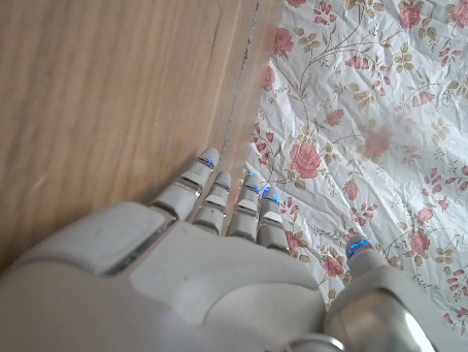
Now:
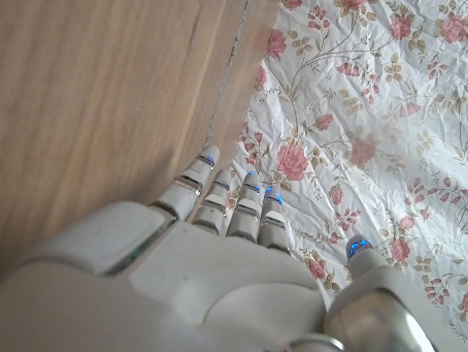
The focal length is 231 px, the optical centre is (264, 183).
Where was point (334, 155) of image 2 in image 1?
[347, 150]
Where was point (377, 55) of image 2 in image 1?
[387, 45]
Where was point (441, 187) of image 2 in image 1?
[459, 176]
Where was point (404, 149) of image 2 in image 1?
[419, 139]
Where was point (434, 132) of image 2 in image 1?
[449, 120]
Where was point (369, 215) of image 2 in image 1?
[386, 208]
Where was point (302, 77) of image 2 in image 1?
[311, 74]
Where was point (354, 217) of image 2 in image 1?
[370, 211]
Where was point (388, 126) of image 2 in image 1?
[401, 117]
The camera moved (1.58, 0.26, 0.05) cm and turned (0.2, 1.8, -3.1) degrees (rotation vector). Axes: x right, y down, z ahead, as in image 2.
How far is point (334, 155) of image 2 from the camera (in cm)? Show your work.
In image 1: (347, 150)
Lens distortion: small
Corrected for the turn = (347, 150) rotated by (-0.2, -1.8, 3.1) degrees = (340, 155)
Parallax in x = 340 − 334 = 6 px, too small to triangulate
Depth ≈ 56.3 cm
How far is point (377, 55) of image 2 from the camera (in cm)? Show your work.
In image 1: (387, 45)
Lens distortion: small, but non-square pixels can throw off triangulation
Depth ≈ 54.6 cm
